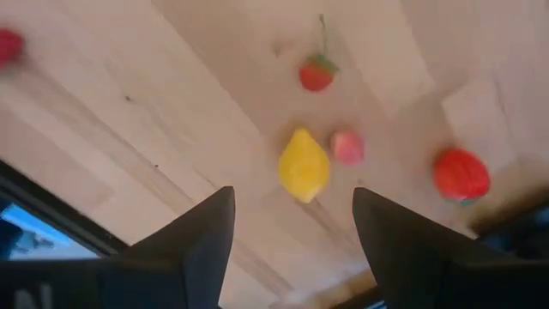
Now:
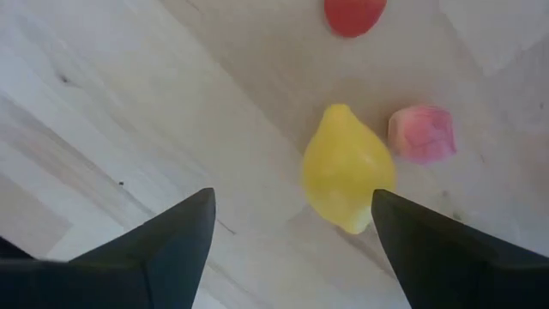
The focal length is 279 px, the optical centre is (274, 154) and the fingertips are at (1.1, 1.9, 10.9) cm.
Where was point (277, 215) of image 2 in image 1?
[259, 190]
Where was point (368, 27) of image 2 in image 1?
[324, 87]
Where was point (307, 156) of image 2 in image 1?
[281, 157]
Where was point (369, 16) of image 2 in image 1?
[325, 81]
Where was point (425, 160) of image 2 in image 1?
[349, 162]
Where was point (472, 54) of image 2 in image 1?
[379, 106]
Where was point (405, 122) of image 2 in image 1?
[339, 141]
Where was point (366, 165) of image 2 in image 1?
[316, 165]
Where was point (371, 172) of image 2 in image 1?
[318, 169]
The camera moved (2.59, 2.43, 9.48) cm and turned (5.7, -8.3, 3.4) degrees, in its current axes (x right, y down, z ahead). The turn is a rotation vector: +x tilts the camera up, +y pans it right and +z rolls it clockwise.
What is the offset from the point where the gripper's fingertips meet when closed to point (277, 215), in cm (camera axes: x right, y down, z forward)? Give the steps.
Match in image 1: (259, 190)
Lens distortion: small
With the camera's turn undone = (259, 190) rotated by (-5.7, 8.3, -3.4) degrees = (303, 219)
Shift in x = 303 − 277 = 26 px
Pixels from centre = 303 − 274 = 29 px
Depth = (focal length × move right − pixels from centre × move ahead) / shift = (279 × 2.59 − 29 × 9.48) / 26 = (722.61 − 274.92) / 26 = 447.69 / 26 = 17.2 cm
Right of the camera = (x − centre x) × depth / focal length = (277 − 274) × 17.2 / 279 = 0.2 cm
Down from the camera = (y − centre y) × depth / focal length = (215 − 154) × 17.2 / 279 = 3.8 cm
From the fingertips = (right, down, depth) − fingertips = (0.2, 3.8, 17.2) − (1.1, 1.9, 10.9) = (-0.9, 1.9, 6.3) cm
Would closing now pinch that exact spot? no
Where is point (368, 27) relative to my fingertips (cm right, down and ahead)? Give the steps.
Match in image 1: (324, 87)
Lens distortion: small
With the camera's turn undone = (324, 87) rotated by (-5.7, 8.3, -3.4) degrees = (362, 110)
Shift in y = 110 − 27 = 83 px
Pixels from centre = 110 − 154 = -44 px
Depth = (focal length × move down − pixels from centre × move ahead) / shift = (279 × 2.43 − (-44) × 9.48) / 83 = (677.97 − (-417.12)) / 83 = 1095.09 / 83 = 13.2 cm
Right of the camera = (x − centre x) × depth / focal length = (368 − 274) × 13.2 / 279 = 4.4 cm
Down from the camera = (y − centre y) × depth / focal length = (27 − 154) × 13.2 / 279 = -6.0 cm
From the fingertips = (right, down, depth) − fingertips = (4.4, -6.0, 13.2) − (1.1, 1.9, 10.9) = (3.3, -7.9, 2.3) cm
Would closing now pinch that exact spot? no
